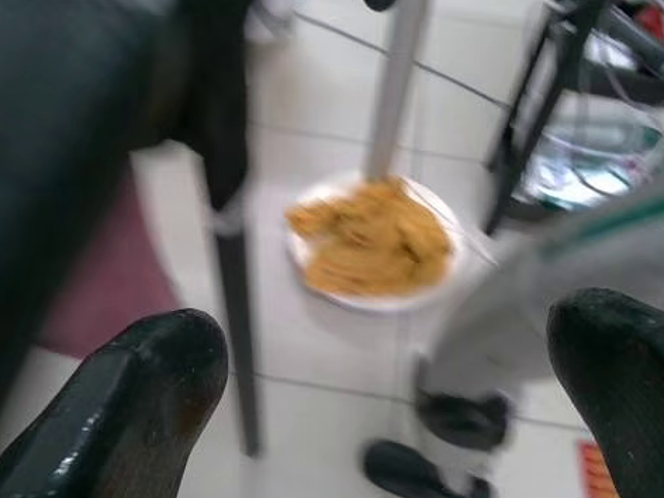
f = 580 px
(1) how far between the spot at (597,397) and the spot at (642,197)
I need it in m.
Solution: Approximately 0.287 meters.
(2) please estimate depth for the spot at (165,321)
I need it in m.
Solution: 0.090 meters, roughly.
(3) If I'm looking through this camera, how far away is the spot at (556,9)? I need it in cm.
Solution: That's 80.9 centimeters.
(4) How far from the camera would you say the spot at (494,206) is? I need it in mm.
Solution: Depth: 1000 millimeters.
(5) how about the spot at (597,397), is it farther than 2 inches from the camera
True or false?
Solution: true
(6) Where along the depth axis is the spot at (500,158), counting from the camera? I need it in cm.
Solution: 110.5 centimeters, roughly.
